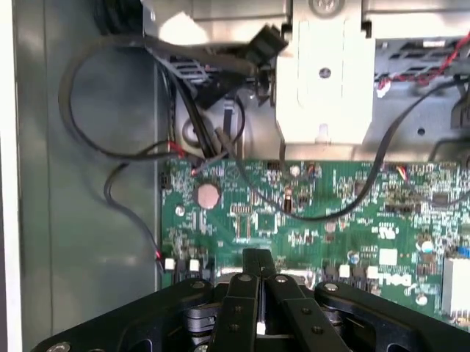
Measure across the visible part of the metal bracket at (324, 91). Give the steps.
Actual size ~ 6.2 cm
Edges: (324, 141), (326, 19)
Size in the image = sqrt((326 - 324)**2 + (141 - 19)**2) = 122 px
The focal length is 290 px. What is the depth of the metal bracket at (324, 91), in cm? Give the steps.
Depth = focal length * actual size / size in the image = 290 * 6.2 / 122 = 14.7 cm
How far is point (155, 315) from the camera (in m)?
0.087
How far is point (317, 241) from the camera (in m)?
0.235
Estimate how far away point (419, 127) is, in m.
0.234
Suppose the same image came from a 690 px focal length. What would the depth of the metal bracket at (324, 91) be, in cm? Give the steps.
Depth = focal length * actual size / size in the image = 690 * 6.2 / 122 = 35.1 cm
